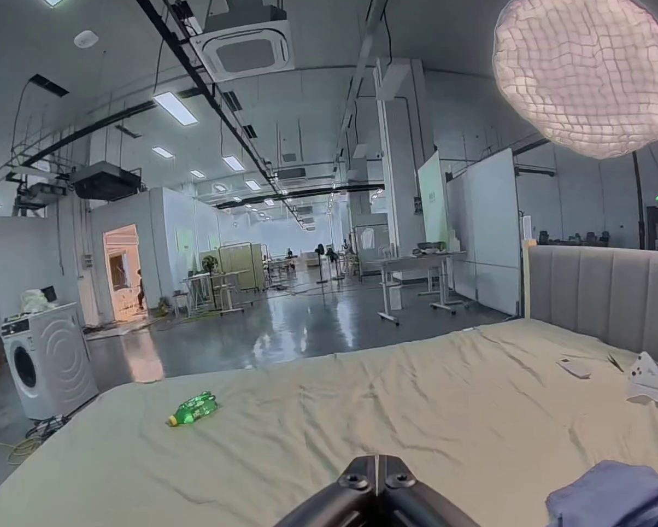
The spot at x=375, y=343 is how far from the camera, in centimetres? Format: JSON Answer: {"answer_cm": 283.2}
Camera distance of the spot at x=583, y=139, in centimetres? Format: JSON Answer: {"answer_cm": 103.5}
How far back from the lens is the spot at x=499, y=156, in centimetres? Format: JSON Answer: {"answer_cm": 283.8}
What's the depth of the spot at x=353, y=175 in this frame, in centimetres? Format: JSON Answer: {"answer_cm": 760.1}
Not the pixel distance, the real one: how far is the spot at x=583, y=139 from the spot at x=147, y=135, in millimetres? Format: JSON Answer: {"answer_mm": 8242}
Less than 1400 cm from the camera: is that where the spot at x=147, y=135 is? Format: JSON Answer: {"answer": true}
